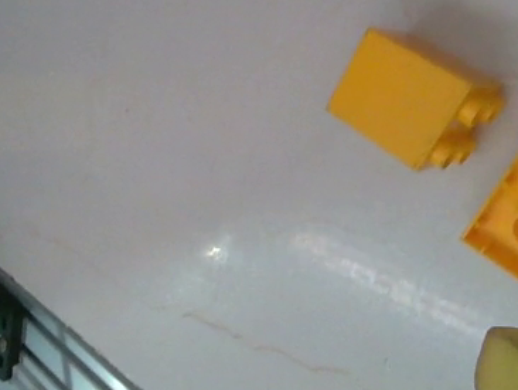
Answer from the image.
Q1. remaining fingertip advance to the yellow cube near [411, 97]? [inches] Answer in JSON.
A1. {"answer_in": 3.7}

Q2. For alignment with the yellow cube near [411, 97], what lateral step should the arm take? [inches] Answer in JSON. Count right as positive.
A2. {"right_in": 2.6}

